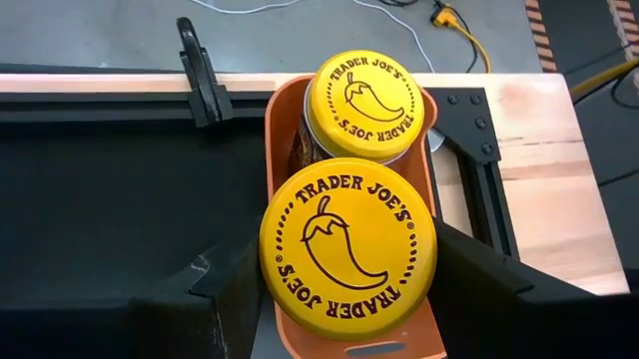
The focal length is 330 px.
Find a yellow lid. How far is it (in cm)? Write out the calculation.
Pixel: (349, 243)
Edges: (260, 249), (435, 249)
Size in pixels = 435 - 260 = 175 px
Actual size: about 4.6 cm
Depth = focal length * actual size / size in pixels = 330 * 4.6 / 175 = 8.7 cm
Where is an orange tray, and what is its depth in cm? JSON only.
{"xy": [415, 333], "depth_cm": 16.9}
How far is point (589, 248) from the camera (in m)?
0.264
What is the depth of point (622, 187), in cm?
116.2
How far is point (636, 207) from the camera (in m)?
1.154
